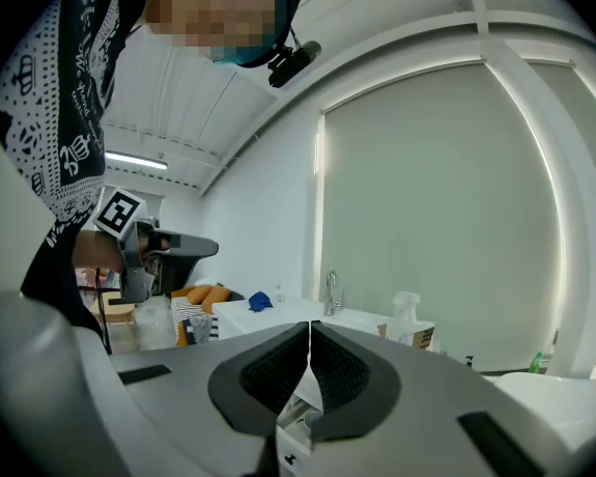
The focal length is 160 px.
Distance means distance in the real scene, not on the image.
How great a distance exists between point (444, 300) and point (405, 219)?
0.50 metres

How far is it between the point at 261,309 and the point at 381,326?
66.3 centimetres

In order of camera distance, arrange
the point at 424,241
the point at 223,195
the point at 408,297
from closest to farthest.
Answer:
the point at 408,297 < the point at 424,241 < the point at 223,195

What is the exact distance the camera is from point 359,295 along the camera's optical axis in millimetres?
921

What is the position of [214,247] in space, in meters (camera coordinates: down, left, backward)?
(0.015, 0.148, -0.258)

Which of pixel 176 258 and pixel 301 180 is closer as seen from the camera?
pixel 176 258

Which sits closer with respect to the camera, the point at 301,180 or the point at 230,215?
the point at 301,180

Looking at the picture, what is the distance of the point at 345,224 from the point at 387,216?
294 mm

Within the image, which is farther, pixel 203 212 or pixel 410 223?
pixel 203 212

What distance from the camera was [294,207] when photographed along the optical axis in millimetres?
1220

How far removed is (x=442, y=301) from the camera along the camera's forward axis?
1.914ft

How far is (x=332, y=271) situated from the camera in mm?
752

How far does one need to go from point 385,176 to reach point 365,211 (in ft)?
0.88

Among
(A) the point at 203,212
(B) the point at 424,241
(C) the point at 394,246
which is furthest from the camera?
(A) the point at 203,212

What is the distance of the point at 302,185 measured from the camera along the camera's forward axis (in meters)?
1.21

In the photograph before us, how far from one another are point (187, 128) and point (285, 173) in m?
2.07

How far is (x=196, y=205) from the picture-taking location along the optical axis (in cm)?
397.3

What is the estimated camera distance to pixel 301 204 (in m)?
1.17

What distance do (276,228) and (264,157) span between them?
1.01 m

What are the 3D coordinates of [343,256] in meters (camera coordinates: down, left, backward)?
(0.127, -0.318, -1.045)

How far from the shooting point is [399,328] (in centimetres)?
25.6

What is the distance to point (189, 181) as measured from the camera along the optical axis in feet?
12.09

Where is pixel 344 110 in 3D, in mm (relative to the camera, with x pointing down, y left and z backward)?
(-1229, -422, -1203)
